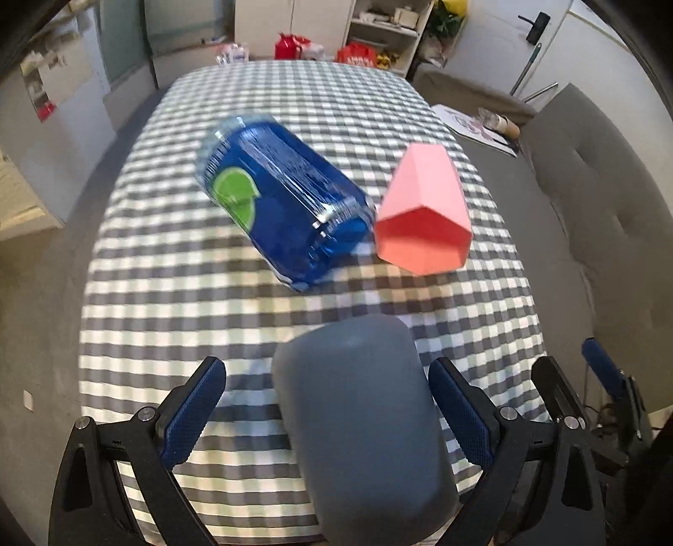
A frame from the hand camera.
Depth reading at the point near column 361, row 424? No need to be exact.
approximately 3 inches
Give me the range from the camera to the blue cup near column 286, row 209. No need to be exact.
approximately 5 inches
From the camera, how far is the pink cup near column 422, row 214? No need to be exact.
approximately 5 inches
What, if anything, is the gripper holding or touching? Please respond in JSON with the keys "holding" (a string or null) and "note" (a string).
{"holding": null, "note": "The jaws are open on either side of a rounded grey object, but they do not appear to be gripping it."}
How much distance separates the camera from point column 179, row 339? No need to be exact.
approximately 6 inches
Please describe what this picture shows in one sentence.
The picture shows an open black gripper with blue pads above a table covered with a checkered cloth, on which lie a blue container, a pink faceted cup and a rounded grey object, with a grey sofa alongside.
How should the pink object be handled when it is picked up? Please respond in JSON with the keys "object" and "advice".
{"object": "pink faceted cup", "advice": "Grasp it gently across its outer sides, as it is lying on its side and tapers towards one end, so an uneven grip could cause it to slip."}
